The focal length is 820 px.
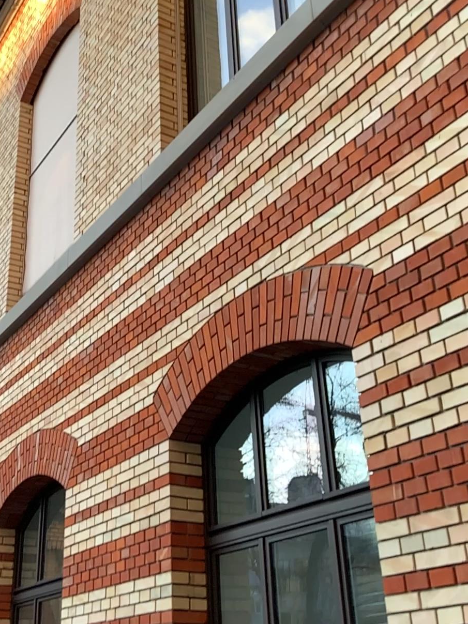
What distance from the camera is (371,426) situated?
366 centimetres

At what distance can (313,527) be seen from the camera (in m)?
4.17

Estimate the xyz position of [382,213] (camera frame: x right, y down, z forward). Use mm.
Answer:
(686, -455, 3823)

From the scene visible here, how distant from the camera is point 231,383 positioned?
4765 millimetres

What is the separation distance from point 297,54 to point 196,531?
283cm

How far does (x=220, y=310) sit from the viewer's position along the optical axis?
488 centimetres

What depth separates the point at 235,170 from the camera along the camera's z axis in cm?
494

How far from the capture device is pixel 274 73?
15.7 feet

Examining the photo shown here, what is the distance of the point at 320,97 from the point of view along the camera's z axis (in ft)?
14.3

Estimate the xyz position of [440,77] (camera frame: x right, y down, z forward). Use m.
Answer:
(0.91, -1.03, 3.66)

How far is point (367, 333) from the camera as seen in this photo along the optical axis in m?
3.78

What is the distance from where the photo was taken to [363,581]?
12.6 ft

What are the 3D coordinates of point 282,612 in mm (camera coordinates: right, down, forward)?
(244, 1537, 4242)
